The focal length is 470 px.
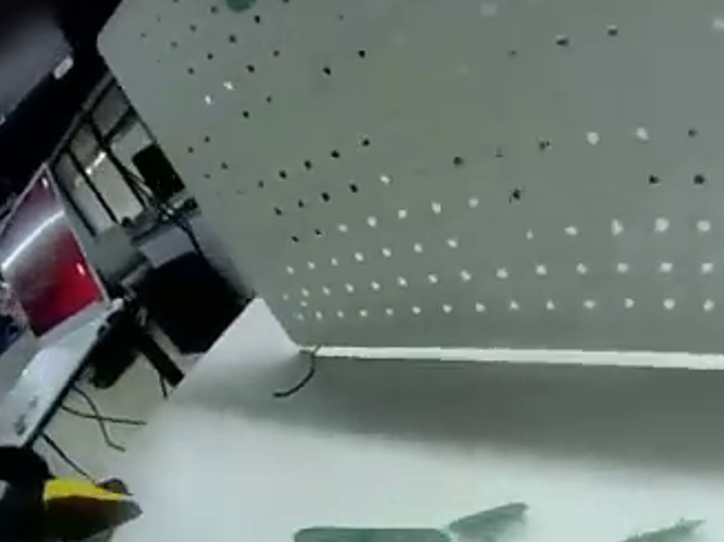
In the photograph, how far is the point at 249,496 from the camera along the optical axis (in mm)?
329

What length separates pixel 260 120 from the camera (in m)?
0.310

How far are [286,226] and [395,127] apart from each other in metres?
0.137

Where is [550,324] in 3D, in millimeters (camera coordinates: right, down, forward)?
(124, 31, 291)

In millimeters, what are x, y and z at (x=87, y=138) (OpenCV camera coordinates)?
(-3406, -1889, 5080)

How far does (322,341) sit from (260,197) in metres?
0.156

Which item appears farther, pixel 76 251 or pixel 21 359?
pixel 21 359

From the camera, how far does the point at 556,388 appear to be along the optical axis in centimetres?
28.4

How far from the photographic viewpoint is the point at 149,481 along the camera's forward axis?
16.39 inches

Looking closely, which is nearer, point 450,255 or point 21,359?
point 450,255

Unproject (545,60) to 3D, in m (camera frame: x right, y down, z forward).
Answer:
(0.085, -0.106, 0.197)

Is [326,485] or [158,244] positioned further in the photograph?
[158,244]

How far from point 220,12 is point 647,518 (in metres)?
0.383

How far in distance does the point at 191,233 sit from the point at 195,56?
234.1cm

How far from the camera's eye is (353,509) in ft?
0.900

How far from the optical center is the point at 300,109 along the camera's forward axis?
28.9cm

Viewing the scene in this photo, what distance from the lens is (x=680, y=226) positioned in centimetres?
20.4

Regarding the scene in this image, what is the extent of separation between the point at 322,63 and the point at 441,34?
0.248 feet

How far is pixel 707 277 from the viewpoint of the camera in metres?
0.208

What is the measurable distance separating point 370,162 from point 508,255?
10.1cm

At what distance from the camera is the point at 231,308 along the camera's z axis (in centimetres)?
258.1

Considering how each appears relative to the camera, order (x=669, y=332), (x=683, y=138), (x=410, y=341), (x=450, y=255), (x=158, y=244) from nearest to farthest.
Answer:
(x=683, y=138)
(x=669, y=332)
(x=450, y=255)
(x=410, y=341)
(x=158, y=244)

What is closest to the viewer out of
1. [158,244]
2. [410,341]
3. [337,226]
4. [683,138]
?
[683,138]
